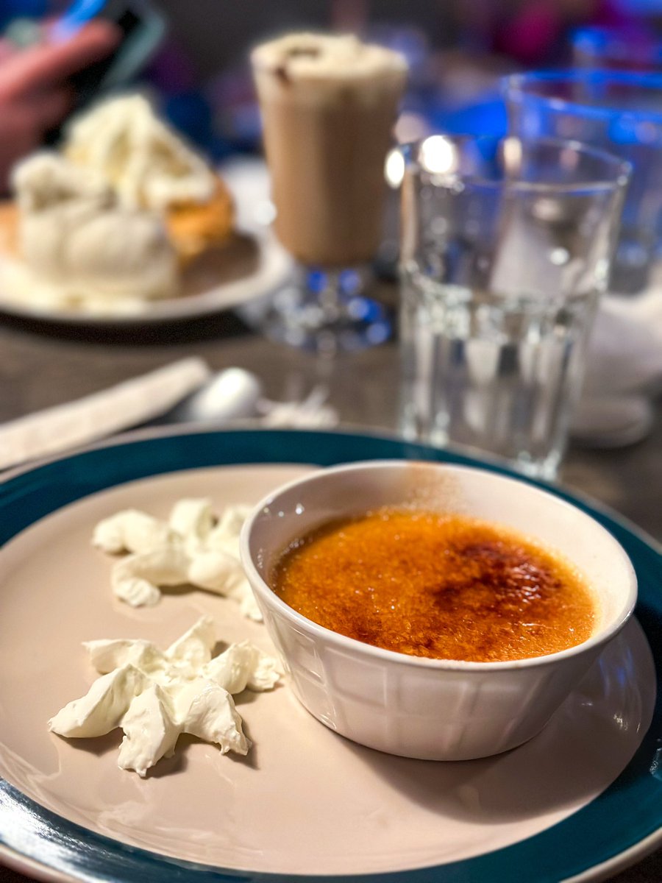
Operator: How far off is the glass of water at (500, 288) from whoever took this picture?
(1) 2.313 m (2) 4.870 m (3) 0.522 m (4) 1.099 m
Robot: (3)
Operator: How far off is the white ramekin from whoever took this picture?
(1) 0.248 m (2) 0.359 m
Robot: (2)
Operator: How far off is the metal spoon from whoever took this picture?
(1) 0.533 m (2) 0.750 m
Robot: (1)
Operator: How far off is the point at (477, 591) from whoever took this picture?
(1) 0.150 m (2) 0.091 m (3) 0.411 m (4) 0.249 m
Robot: (3)
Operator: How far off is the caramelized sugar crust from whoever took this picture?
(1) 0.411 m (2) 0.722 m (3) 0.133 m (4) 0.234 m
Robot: (1)
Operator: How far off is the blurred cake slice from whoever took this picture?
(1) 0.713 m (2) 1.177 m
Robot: (1)
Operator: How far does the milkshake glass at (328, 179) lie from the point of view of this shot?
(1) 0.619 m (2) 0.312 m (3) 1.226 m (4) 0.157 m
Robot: (1)
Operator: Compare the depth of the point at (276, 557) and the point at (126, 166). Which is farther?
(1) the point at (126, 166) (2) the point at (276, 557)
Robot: (1)
